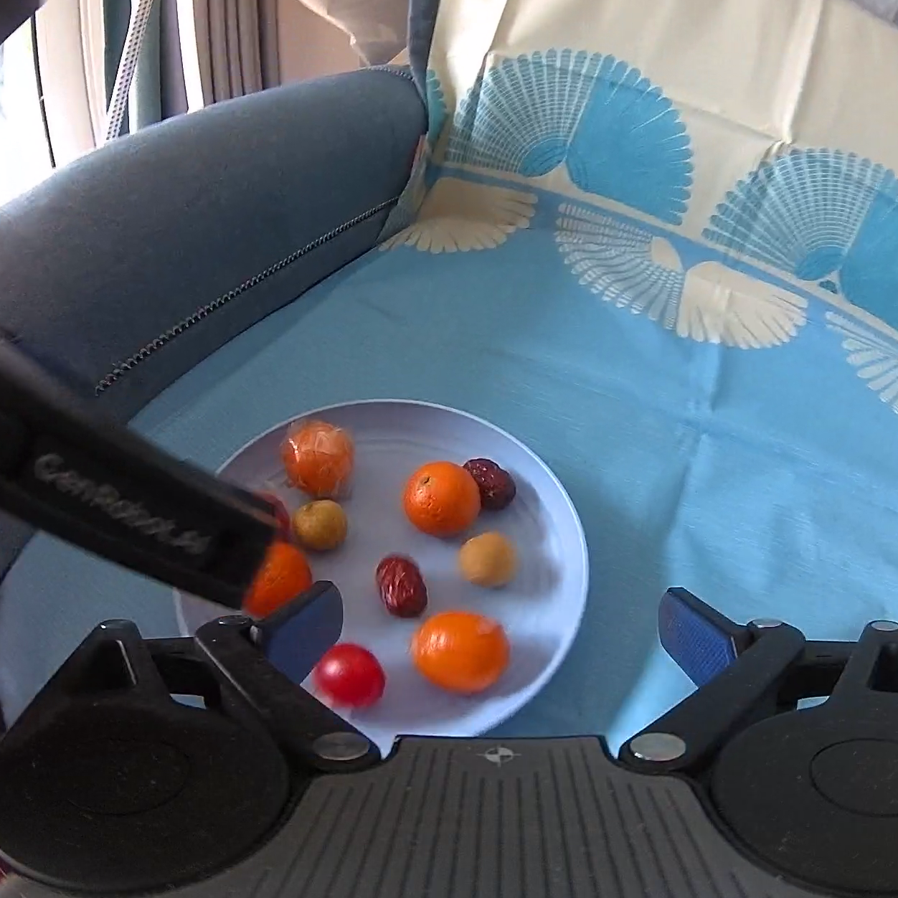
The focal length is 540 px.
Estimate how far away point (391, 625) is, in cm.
23.5
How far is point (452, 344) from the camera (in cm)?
38.6
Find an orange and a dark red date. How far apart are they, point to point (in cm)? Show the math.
Orange: at (460, 653), depth ≈ 20.7 cm
Dark red date: at (399, 578), depth ≈ 23.5 cm
Difference in the image plane ≈ 3.8 cm
Depth difference = 23.5 − 20.7 = 2.8 cm
Total distance = √(difference in the image plane² + depth difference²) = √(3.8² + 2.8²) = 4.7 cm
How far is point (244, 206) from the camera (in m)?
0.340
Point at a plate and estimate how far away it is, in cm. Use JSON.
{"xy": [539, 610], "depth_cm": 23.9}
